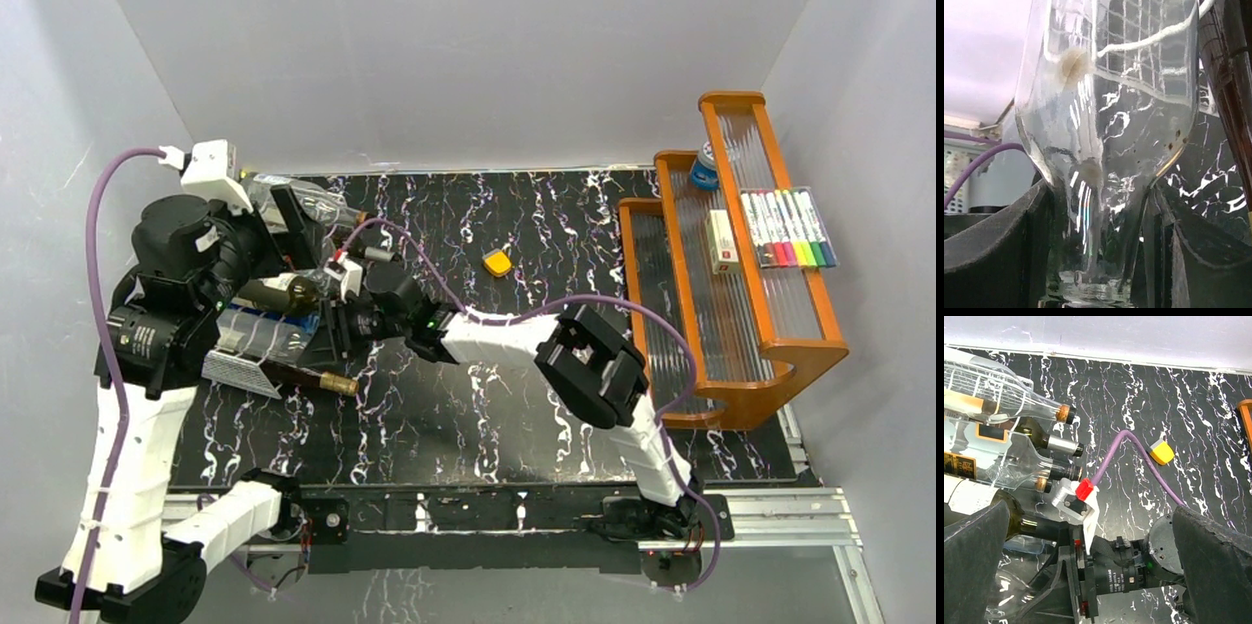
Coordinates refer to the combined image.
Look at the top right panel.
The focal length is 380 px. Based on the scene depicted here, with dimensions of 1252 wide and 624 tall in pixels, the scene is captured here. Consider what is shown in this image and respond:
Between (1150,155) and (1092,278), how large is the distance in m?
0.04

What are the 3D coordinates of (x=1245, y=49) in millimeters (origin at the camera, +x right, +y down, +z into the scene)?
(80, -57, 197)

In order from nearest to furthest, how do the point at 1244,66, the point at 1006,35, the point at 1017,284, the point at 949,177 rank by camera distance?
the point at 1017,284 → the point at 1244,66 → the point at 1006,35 → the point at 949,177

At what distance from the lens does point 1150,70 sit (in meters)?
0.12

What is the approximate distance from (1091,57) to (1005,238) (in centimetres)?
5.8

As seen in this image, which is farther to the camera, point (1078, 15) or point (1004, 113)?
point (1004, 113)

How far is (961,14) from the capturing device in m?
0.48

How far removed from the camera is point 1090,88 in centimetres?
11.1

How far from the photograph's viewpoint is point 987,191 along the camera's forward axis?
674 mm

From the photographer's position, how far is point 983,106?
25.61 inches

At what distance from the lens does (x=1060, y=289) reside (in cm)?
11.5

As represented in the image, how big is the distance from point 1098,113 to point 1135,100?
0.52 inches

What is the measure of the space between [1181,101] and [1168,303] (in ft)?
0.21

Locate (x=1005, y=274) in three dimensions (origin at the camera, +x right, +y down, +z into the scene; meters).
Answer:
(-0.019, 0.025, 0.079)

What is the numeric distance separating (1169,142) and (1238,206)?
0.15m

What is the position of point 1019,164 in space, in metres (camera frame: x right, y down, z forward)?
(-0.117, 0.015, 0.579)

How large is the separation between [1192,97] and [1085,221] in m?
0.05

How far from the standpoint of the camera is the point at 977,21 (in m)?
0.49

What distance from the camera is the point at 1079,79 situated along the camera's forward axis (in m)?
0.11

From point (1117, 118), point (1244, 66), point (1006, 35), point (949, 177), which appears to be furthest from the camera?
point (949, 177)

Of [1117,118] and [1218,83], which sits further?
[1218,83]

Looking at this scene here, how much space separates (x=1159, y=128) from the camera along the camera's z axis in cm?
11.9

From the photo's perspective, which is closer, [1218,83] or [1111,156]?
[1111,156]
